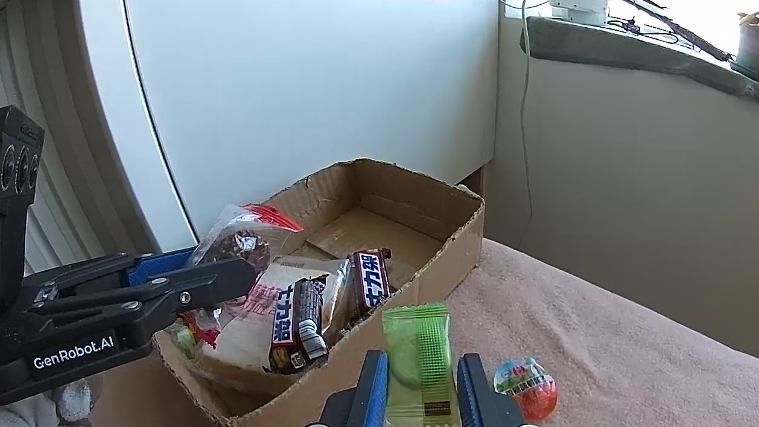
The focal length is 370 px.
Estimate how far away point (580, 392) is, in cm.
22.8
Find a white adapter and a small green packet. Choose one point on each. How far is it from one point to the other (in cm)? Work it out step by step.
White adapter: at (574, 3), depth ≈ 51.5 cm
Small green packet: at (417, 333), depth ≈ 12.5 cm
Difference across the image ≈ 59.2 cm
Depth difference = 51.5 − 12.5 = 39.0 cm
Straight-line distance = √(difference across the image² + depth difference²) = √(59.2² + 39.0²) = 70.9 cm
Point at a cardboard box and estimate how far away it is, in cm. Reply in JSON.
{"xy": [356, 205], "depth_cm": 39.8}
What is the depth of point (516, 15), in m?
0.56
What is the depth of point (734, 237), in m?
0.49
